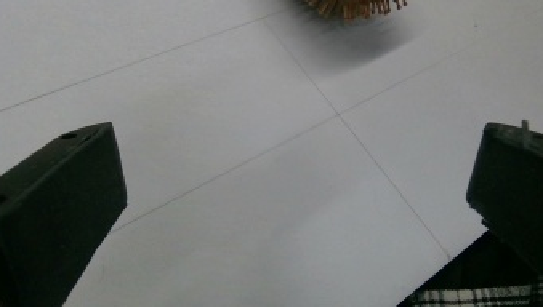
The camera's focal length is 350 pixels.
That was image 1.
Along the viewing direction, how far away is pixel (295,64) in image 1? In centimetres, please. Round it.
24

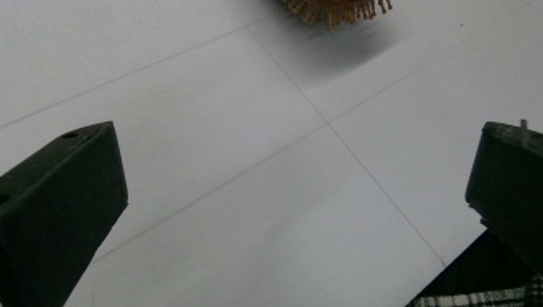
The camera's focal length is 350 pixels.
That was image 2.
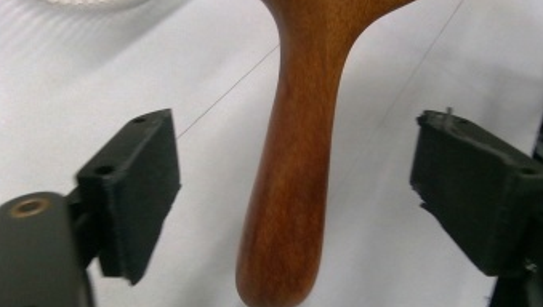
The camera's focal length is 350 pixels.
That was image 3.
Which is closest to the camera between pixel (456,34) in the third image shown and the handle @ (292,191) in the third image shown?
handle @ (292,191) in the third image shown

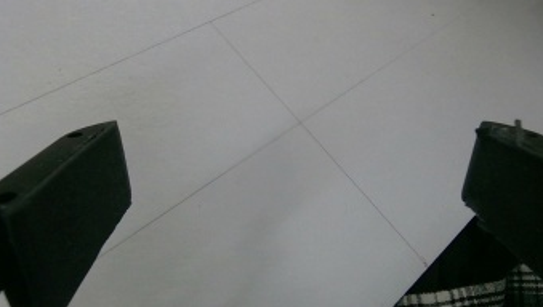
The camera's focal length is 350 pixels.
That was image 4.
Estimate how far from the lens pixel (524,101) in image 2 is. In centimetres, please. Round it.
26

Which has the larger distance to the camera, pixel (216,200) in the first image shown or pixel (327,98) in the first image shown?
pixel (327,98) in the first image shown

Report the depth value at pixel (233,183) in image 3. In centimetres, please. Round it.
20

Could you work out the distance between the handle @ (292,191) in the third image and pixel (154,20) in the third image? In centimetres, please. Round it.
19

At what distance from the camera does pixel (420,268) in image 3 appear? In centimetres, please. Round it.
20

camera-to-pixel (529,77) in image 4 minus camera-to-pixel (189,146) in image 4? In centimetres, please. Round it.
8

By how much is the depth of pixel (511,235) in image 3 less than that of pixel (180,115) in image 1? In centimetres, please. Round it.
13

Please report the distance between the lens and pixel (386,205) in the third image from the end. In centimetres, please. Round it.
20

